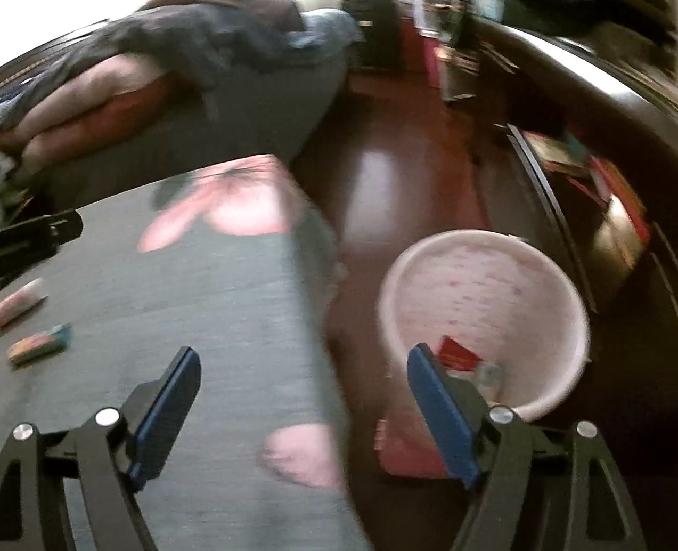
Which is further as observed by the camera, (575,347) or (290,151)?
(290,151)

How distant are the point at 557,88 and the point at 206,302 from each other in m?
0.61

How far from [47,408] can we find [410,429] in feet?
1.30

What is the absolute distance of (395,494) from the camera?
527 millimetres

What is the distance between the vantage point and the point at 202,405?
6.42 inches

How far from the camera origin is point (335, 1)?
81.09 inches

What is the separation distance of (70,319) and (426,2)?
2.38 m

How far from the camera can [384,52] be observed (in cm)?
211.6

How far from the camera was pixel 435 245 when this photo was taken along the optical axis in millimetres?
353

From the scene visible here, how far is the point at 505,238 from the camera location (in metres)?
0.34

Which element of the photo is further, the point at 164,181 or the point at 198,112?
the point at 198,112

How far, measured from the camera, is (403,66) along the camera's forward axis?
87.62 inches

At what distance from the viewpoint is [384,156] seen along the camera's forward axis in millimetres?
1393

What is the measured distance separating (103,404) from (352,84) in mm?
2500

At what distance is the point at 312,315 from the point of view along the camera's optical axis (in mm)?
214

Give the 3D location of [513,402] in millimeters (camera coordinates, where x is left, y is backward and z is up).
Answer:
(-244, -382, -174)

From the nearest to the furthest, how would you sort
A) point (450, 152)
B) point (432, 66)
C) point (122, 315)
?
point (122, 315)
point (450, 152)
point (432, 66)

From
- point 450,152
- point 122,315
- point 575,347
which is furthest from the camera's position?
point 450,152

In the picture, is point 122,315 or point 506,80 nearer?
point 122,315

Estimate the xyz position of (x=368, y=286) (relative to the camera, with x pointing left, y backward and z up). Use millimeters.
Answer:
(-83, -919, -32)

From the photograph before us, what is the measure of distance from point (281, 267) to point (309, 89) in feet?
3.69

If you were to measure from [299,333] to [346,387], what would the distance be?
1.867 ft

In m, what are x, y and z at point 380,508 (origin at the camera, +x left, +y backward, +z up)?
(-0.090, -0.510, -0.447)
